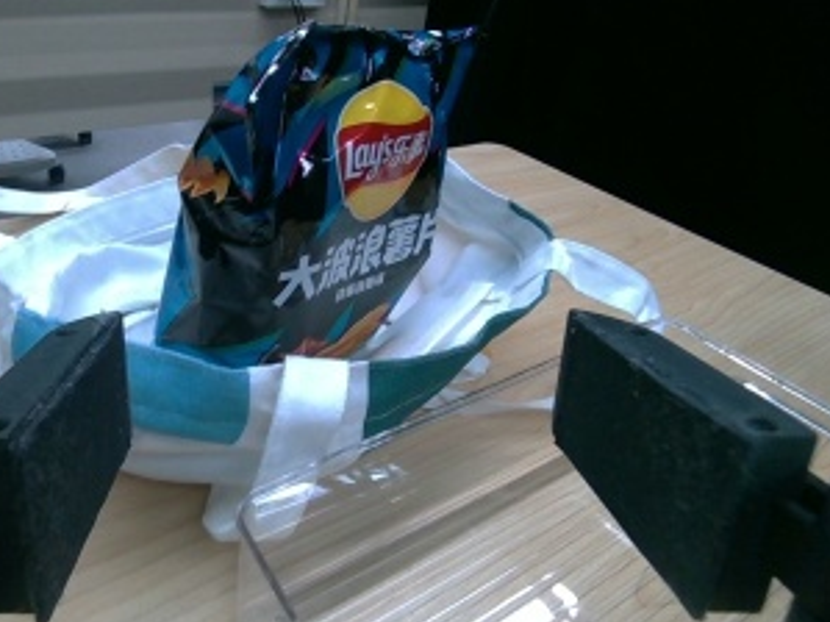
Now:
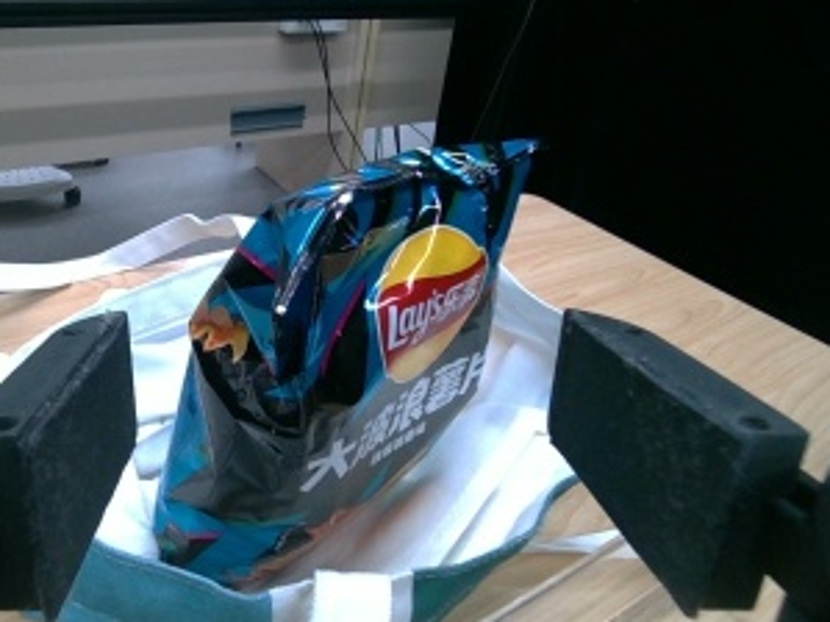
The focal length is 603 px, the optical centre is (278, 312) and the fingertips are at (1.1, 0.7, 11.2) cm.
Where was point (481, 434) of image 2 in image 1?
[437, 304]
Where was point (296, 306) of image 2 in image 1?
[265, 124]
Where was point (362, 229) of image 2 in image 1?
[320, 66]
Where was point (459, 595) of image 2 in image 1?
[412, 406]
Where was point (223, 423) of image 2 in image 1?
[207, 254]
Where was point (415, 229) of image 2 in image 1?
[367, 82]
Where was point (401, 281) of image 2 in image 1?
[356, 123]
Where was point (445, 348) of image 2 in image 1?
[398, 200]
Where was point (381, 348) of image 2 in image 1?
[340, 177]
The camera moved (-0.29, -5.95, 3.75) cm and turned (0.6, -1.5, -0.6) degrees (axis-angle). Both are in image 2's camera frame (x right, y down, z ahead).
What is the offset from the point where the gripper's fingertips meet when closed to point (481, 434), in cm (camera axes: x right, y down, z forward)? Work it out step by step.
In image 1: (437, 304)
Lens distortion: small
Without the rotation = (437, 304) rotated by (-0.6, 1.5, 0.6) degrees = (454, 312)
Shift in y = 312 - 434 = -122 px
Pixels from centre = 312 - 312 = 0 px
Depth = (focal length × move down - pixels from centre × move ahead) / shift = (603 × (-5.95) - 0 × 3.75) / (-122) = (-3587.85 - 0) / (-122) = -3587.85 / (-122) = 29.4 cm
Right of the camera = (x - centre x) × depth / focal length = (481 - 278) × 29.4 / 603 = 9.9 cm
Down from the camera = (y - centre y) × depth / focal length = (434 - 312) × 29.4 / 603 = 5.9 cm
From the fingertips = (right, down, depth) - fingertips = (9.9, 5.9, 29.4) - (1.1, 0.7, 11.2) = (8.8, 5.2, 18.2) cm
Would the fingertips close on that exact spot? no
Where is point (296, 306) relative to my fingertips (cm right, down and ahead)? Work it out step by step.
In image 1: (265, 124)
Lens distortion: small
Without the rotation = (265, 124) rotated by (-0.6, 1.5, 0.6) degrees = (283, 131)
Shift in y = 131 - 306 = -175 px
Pixels from centre = 131 - 312 = -181 px
Depth = (focal length × move down - pixels from centre × move ahead) / shift = (603 × (-5.95) - (-181) × 3.75) / (-175) = (-3587.85 - (-678.75)) / (-175) = -2909.1 / (-175) = 16.6 cm
Right of the camera = (x - centre x) × depth / focal length = (296 - 278) × 16.6 / 603 = 0.5 cm
Down from the camera = (y - centre y) × depth / focal length = (306 - 312) × 16.6 / 603 = -0.2 cm
From the fingertips = (right, down, depth) - fingertips = (0.5, -0.2, 16.6) - (1.1, 0.7, 11.2) = (-0.6, -0.9, 5.4) cm
Would the fingertips close on that exact spot? no
